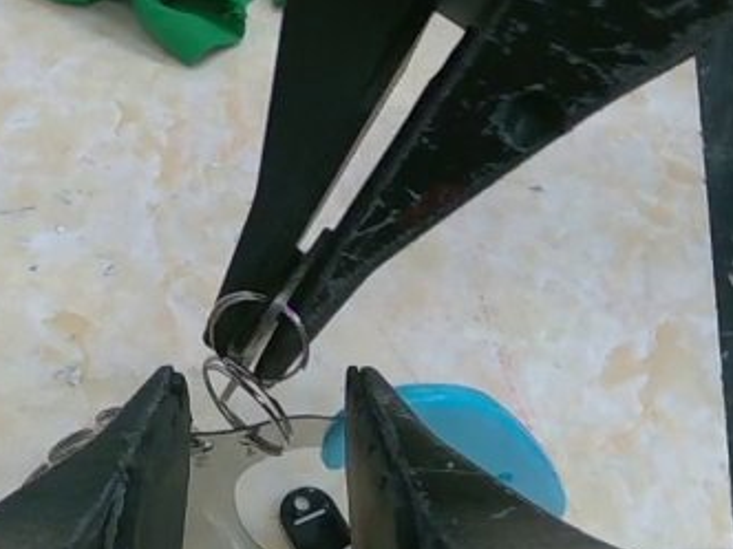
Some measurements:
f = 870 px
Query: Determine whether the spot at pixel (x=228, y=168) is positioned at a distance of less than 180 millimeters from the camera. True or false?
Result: False.
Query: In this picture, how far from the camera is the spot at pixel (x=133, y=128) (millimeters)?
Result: 442 millimeters.
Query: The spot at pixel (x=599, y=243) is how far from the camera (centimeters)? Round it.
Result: 43 centimeters.
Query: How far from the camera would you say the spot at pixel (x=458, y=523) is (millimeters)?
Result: 85 millimeters.
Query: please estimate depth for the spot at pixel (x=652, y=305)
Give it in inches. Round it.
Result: 16 inches.
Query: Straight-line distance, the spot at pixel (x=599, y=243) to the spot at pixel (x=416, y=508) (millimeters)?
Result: 358 millimeters.
